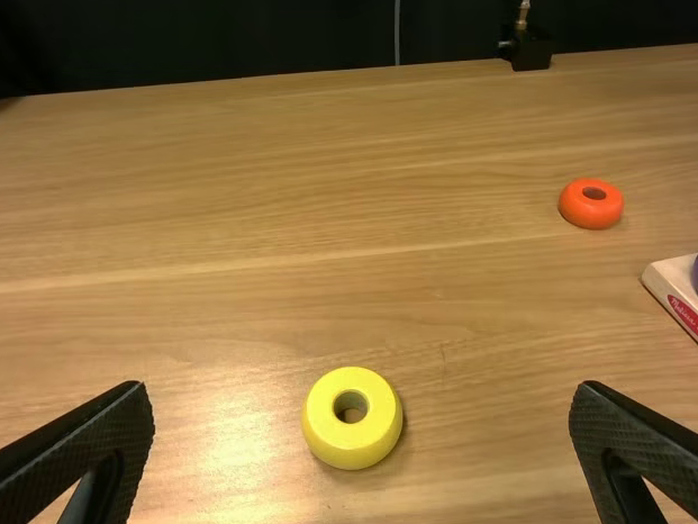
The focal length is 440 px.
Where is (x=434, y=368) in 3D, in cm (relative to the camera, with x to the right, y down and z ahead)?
(4.7, 5.8, 24.2)

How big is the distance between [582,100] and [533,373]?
1.205 ft

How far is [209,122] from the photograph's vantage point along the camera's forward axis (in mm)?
476

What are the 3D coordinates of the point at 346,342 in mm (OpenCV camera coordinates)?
(-1, 47, 258)

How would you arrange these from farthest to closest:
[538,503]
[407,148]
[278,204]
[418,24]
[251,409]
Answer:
[418,24], [407,148], [278,204], [251,409], [538,503]

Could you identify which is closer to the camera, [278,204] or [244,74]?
[278,204]

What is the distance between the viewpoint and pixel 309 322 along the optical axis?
0.885ft

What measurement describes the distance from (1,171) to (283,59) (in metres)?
0.351

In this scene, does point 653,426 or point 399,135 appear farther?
point 399,135

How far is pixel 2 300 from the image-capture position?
11.66 inches

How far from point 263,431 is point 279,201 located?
0.642ft

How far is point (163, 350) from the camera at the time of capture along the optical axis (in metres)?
0.261

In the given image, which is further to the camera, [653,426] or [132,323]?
[132,323]

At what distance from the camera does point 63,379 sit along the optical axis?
0.249 m

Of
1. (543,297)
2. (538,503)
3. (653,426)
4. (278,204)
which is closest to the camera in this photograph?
(653,426)

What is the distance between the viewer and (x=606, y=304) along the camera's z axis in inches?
10.54

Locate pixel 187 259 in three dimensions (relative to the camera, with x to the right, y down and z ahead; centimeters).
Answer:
(-11.6, -0.2, 31.7)

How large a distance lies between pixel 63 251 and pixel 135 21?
37.8cm

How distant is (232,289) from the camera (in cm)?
29.3

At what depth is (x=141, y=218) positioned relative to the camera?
35.5 cm

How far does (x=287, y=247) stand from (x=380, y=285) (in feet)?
0.252

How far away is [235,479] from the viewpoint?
0.672ft

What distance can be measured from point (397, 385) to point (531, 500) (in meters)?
0.080
